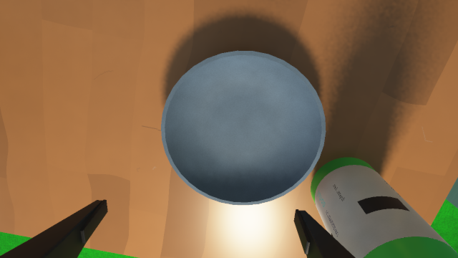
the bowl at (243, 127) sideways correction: Right 24 millimetres.
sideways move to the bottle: Right 101 millimetres.
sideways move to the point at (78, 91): Left 116 millimetres.
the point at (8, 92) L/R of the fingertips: Left.
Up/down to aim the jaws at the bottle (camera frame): Down.
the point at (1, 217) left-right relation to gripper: Left.
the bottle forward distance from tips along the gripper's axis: 34 millimetres.
